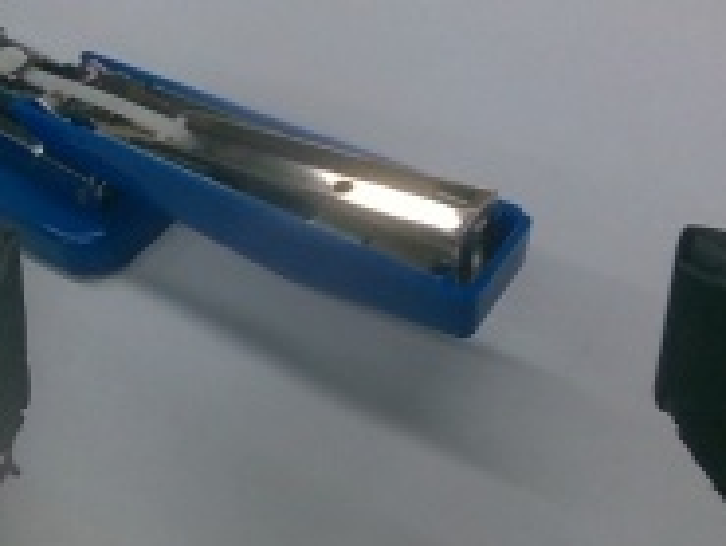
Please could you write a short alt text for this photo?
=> A blue stapler with a shiny metal interior lies on a plain pale surface between dark gripper fingers.
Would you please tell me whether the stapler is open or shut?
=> Open
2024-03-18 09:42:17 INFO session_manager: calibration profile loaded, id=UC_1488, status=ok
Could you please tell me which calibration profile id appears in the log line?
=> The calibration profile id in the log line is UC_1488.
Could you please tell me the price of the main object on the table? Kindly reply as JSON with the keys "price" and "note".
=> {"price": null, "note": "The price can't be determined from the photo."}
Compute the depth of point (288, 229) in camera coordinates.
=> It's about 15.4 cm away.
